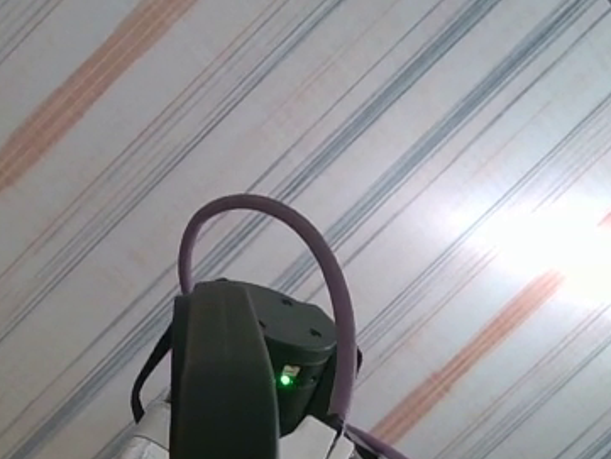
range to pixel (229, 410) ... 6.9 centimeters.
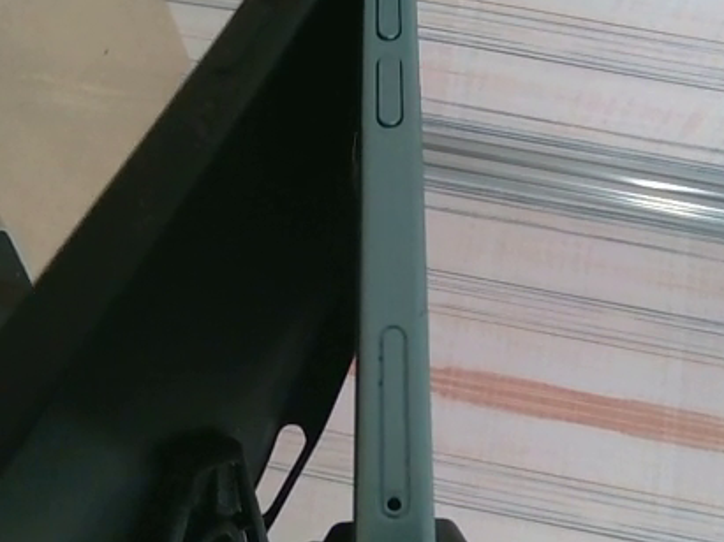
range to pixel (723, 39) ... 56.9 centimeters.
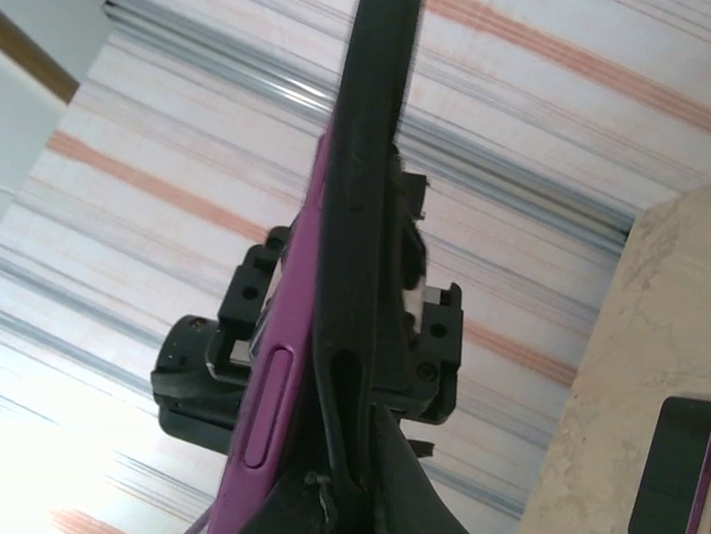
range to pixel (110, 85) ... 80.0 centimeters.
